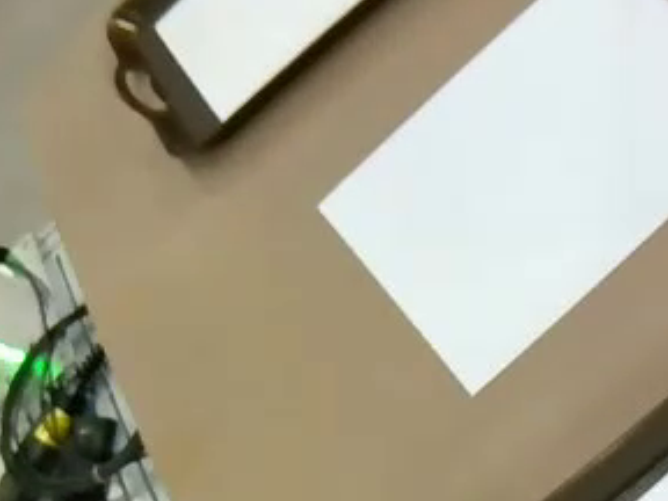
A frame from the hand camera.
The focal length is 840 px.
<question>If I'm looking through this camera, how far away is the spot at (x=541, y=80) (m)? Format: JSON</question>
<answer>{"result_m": 0.592}</answer>
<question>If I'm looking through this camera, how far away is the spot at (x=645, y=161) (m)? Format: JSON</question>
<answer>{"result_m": 0.522}</answer>
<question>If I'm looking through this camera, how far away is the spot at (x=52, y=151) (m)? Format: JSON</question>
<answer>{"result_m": 0.890}</answer>
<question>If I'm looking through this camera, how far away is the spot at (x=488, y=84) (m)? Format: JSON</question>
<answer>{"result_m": 0.613}</answer>
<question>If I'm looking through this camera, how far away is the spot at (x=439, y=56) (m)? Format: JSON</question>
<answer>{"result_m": 0.653}</answer>
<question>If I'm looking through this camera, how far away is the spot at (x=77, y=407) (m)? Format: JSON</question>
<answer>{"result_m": 0.890}</answer>
